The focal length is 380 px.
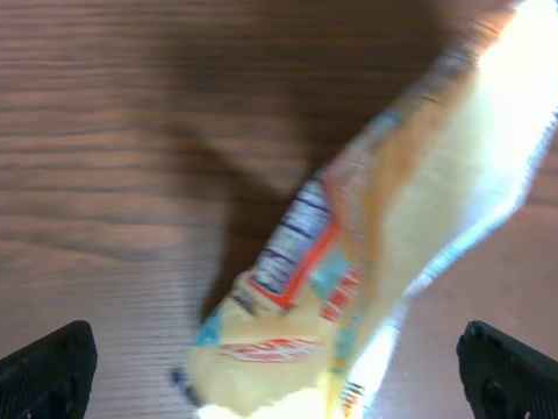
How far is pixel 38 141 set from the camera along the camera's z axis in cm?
19.6

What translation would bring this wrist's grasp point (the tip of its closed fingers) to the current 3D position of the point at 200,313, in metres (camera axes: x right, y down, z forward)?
(-0.041, 0.023, 0.112)

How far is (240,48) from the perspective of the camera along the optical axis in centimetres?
19.8

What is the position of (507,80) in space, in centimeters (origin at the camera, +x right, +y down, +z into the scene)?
(7.0, -3.9, 11.5)

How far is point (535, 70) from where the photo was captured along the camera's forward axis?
11.6cm

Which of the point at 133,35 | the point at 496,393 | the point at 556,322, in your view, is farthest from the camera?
the point at 556,322

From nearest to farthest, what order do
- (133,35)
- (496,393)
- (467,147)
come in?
(496,393)
(467,147)
(133,35)

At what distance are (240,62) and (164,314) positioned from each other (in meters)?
0.142

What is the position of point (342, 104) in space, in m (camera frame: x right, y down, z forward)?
(0.034, -0.056, 0.203)

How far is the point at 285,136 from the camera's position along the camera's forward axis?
203 mm

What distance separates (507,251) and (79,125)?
9.61 inches

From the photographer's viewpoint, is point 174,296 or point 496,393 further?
point 174,296

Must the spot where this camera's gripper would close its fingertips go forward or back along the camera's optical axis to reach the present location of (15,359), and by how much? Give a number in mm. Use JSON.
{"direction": "back", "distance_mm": 24}

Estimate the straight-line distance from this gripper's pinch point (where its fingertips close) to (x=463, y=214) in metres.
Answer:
0.074

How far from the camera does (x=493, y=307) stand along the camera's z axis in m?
0.215

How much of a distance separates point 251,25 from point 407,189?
0.424ft

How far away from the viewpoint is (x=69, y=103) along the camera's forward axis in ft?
0.642

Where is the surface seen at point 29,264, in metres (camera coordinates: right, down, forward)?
(-0.135, 0.030, 0.200)

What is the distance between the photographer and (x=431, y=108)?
0.121 metres

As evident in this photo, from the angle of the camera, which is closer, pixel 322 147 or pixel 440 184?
pixel 440 184

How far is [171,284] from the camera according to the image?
8.07 inches

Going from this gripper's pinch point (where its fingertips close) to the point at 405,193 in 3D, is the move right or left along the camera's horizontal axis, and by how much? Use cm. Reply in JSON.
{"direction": "right", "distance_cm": 4.4}

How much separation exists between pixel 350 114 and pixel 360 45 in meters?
0.037

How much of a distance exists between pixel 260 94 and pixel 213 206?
6.5 cm

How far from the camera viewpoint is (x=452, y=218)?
0.122 metres

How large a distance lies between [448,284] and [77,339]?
7.48 inches
